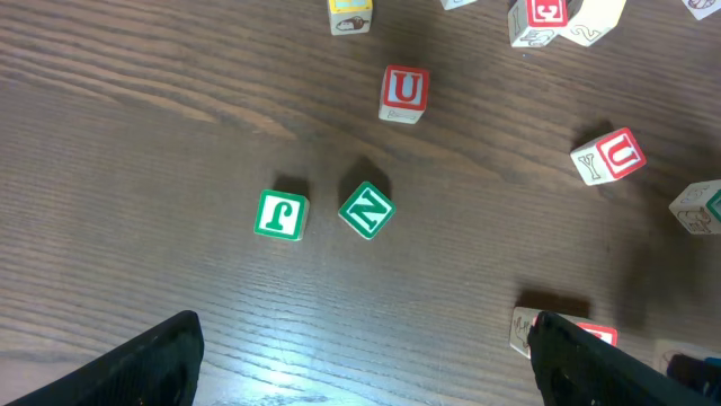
- If a line-scan sensor read this frame column by column starting from the right edge, which would it capture first, the cube seen at (x=610, y=157) or the block seen at (x=366, y=212)?
= the cube
- Should I advise someone starting from the cube seen at (x=610, y=157) to search to the right in the image for the block seen at (x=366, y=212)?
= no
